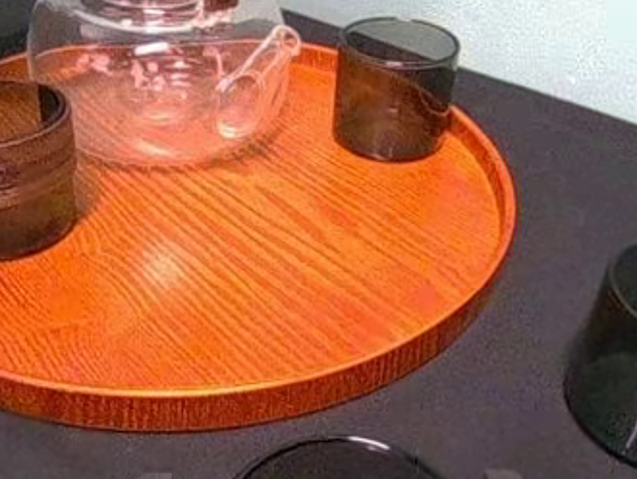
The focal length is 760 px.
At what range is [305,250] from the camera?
1.175 feet

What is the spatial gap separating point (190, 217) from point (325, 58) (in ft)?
0.63

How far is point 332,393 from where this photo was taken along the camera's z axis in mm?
278

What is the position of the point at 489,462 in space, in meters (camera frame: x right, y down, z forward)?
(0.060, 0.079, 0.267)

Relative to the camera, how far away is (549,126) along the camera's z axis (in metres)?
0.49

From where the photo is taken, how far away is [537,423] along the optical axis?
28.3 centimetres

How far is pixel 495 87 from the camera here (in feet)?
1.75

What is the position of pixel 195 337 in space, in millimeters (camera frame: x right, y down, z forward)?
(-49, 39, 304)

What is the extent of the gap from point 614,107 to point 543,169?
0.373ft

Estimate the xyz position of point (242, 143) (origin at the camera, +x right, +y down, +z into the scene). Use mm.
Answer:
(-41, -50, 404)

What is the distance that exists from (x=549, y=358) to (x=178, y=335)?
152mm

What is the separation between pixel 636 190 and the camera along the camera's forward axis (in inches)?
16.98

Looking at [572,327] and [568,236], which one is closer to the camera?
[572,327]

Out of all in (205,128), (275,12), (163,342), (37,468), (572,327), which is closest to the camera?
(37,468)

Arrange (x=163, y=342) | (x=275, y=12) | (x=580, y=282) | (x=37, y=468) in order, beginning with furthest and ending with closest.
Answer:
(x=275, y=12) > (x=580, y=282) > (x=163, y=342) > (x=37, y=468)

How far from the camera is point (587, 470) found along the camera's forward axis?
0.27 m

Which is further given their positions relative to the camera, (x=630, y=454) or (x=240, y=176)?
(x=240, y=176)

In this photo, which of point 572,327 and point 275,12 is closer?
point 572,327

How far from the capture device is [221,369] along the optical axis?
11.42 inches

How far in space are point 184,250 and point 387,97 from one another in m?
0.14

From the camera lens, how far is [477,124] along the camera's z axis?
0.49 m

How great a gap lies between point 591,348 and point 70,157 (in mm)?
229

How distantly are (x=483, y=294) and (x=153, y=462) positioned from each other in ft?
0.51
